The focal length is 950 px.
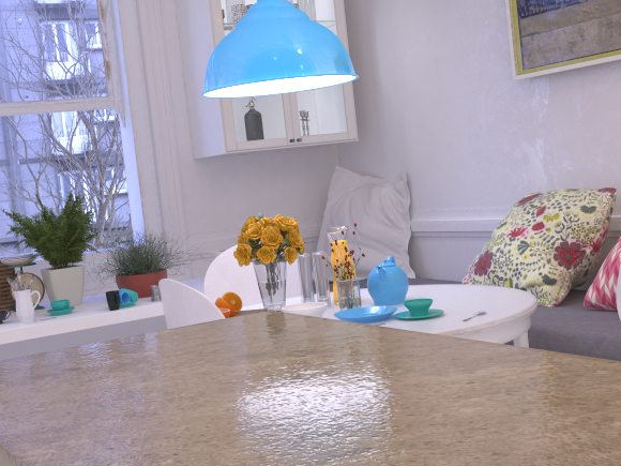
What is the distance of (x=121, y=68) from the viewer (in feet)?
16.4

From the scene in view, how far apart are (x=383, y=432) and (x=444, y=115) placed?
3978 mm

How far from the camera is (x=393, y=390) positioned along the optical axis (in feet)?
3.56

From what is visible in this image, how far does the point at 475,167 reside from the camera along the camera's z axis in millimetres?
4637

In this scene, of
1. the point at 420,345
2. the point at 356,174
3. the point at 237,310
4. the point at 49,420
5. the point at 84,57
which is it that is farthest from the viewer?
the point at 356,174

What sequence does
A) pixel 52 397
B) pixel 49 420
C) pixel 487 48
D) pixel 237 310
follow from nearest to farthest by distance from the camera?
1. pixel 49 420
2. pixel 52 397
3. pixel 237 310
4. pixel 487 48

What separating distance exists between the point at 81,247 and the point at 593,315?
7.01 ft

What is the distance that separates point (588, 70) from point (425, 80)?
1.05m

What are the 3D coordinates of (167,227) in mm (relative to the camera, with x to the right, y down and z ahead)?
(-766, -29, 5051)

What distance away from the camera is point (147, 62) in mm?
4991

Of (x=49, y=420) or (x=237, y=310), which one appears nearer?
(x=49, y=420)

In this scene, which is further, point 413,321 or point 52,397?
point 413,321

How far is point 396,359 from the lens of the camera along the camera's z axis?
126cm

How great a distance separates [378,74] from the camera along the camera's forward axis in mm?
5201

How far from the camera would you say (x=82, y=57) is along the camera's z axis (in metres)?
4.96

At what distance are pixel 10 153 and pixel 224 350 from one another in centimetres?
693

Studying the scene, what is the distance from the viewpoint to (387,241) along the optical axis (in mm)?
5109

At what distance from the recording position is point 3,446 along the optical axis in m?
1.01

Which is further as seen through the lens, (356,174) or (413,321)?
(356,174)

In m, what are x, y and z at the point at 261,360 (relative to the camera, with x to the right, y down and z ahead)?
(-0.07, 0.18, 1.34)

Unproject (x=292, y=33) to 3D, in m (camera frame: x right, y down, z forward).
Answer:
(-0.06, -0.67, 3.18)

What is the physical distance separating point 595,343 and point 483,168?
1621 millimetres

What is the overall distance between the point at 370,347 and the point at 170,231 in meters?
3.80
